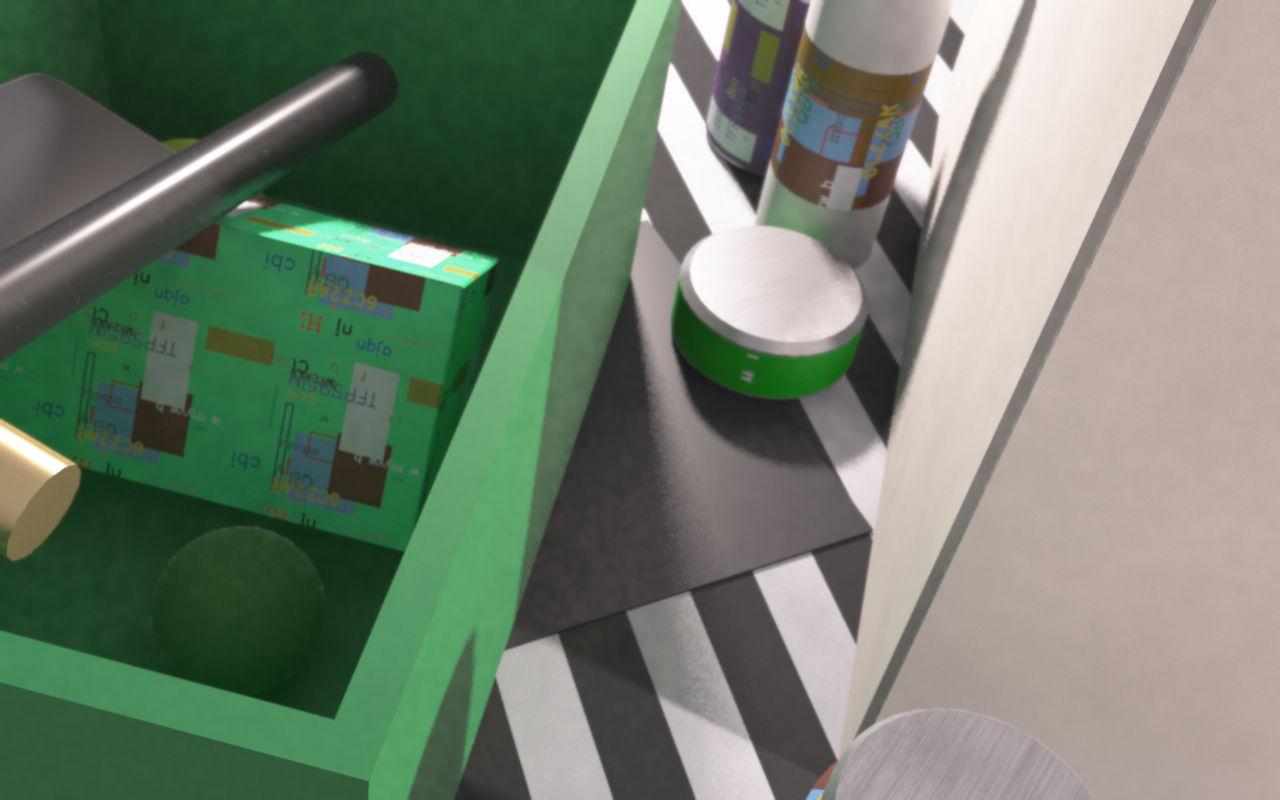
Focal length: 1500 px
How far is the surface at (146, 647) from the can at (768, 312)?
28.7 centimeters
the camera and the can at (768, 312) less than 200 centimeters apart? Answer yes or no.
Yes
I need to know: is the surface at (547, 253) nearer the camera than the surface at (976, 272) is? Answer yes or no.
Yes
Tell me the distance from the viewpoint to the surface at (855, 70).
64.8 centimeters
